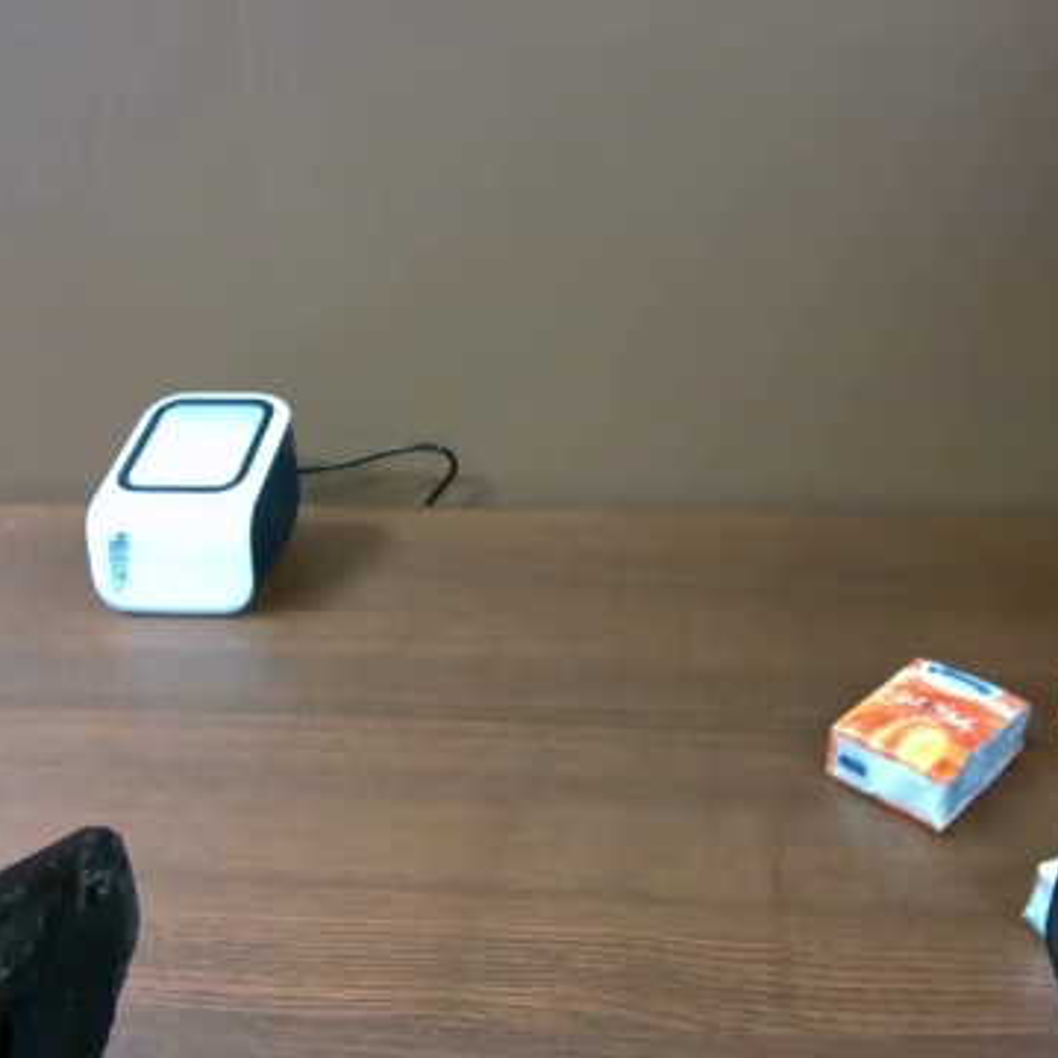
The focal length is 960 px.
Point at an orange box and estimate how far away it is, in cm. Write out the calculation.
Position in the image: (930, 742)
Edges: (856, 703), (1001, 775)
Span in pixels = √((1001 − 856)² + (775 − 703)²) = 162 px
Physical span ≈ 6.3 cm
Distance = focal length × physical span ÷ span in pixels = 960 × 6.3 ÷ 162 = 37.3 cm
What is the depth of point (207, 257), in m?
0.59
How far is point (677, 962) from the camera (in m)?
0.31
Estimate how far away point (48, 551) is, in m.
0.58
